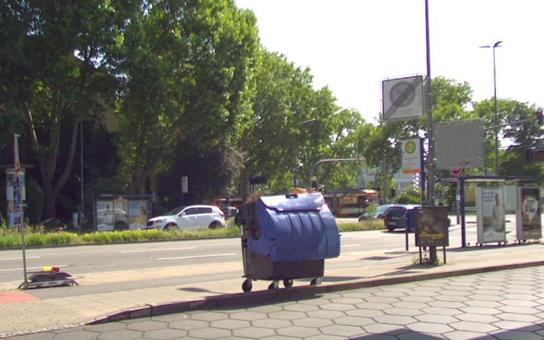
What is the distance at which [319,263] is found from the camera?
8.84 m

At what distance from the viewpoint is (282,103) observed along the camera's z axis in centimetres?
6304

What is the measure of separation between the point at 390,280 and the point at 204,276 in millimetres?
4121

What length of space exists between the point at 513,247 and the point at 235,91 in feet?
96.1

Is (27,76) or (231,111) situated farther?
(231,111)

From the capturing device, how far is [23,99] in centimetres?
3525

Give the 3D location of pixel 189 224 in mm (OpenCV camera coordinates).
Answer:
(-4297, 2754, 28588)

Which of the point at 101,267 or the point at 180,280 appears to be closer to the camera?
the point at 180,280

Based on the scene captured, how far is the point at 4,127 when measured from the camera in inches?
1274

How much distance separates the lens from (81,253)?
20.1m

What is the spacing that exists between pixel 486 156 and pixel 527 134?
69.1 metres

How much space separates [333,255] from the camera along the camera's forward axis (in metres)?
8.87

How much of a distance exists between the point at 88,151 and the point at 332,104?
31478 mm

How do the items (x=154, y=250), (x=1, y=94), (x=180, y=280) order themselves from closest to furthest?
(x=180, y=280) → (x=154, y=250) → (x=1, y=94)

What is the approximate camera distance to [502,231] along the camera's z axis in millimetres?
20023

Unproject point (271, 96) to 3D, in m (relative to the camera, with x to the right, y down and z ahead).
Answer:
(-0.17, -7.32, 58.23)

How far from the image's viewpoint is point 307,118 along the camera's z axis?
61978mm

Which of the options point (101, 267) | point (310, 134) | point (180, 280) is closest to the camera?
point (180, 280)

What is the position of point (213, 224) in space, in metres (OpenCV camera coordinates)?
(-3.14, 2.83, 29.46)

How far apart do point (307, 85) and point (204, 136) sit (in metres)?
24.5

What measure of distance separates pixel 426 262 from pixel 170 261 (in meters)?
7.77

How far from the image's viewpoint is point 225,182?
4713 cm

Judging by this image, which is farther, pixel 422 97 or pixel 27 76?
pixel 27 76
